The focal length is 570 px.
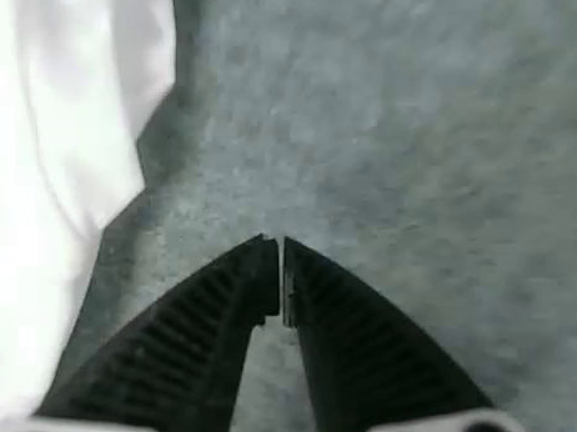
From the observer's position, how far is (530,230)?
152 millimetres

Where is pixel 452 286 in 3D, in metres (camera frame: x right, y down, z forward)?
(0.045, 0.019, 0.156)

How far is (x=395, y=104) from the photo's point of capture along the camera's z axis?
0.14 metres

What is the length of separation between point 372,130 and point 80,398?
0.09 metres

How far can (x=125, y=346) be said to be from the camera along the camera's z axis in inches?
3.86

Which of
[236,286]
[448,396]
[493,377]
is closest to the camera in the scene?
[448,396]

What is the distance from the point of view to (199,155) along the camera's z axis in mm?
138

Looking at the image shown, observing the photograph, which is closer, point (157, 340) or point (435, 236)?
point (157, 340)

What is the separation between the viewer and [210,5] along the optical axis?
0.415ft

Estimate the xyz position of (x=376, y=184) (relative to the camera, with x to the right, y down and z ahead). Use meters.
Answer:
(0.023, -0.008, 0.144)

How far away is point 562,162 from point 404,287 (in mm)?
53

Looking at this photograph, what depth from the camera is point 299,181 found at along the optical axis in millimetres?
142

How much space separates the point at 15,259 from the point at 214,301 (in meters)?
0.06

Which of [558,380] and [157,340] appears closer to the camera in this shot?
[157,340]

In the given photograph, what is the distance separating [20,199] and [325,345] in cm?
7.7

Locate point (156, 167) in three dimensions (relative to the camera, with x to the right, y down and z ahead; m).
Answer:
(-0.032, -0.012, 0.139)

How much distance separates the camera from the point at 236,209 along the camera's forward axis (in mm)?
144

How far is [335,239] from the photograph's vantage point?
5.84 inches

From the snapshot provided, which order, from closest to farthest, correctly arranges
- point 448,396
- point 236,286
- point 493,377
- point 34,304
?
point 448,396 → point 236,286 → point 34,304 → point 493,377

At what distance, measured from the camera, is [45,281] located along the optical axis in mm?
137

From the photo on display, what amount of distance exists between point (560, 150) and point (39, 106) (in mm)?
126

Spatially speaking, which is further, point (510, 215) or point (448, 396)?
point (510, 215)

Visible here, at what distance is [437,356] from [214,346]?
38 mm
